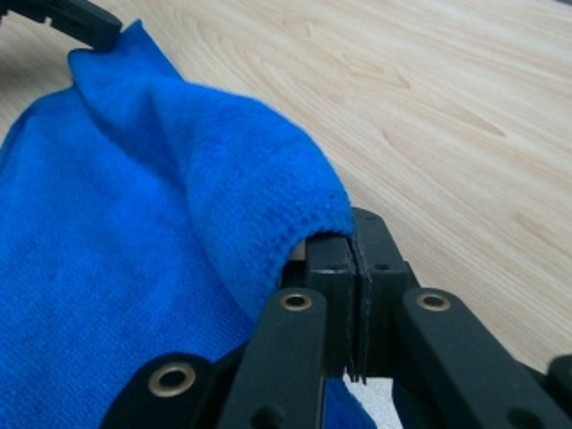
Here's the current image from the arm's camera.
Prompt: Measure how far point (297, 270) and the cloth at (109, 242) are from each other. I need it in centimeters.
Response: ~14.6 cm

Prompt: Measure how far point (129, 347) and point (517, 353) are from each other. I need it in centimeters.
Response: ~16.7 cm

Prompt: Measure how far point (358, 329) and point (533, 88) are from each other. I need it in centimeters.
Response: ~26.6 cm

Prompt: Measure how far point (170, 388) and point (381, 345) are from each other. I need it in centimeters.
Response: ~4.2 cm

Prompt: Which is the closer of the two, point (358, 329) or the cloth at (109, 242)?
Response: point (358, 329)

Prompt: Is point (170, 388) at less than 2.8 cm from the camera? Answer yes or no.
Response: no

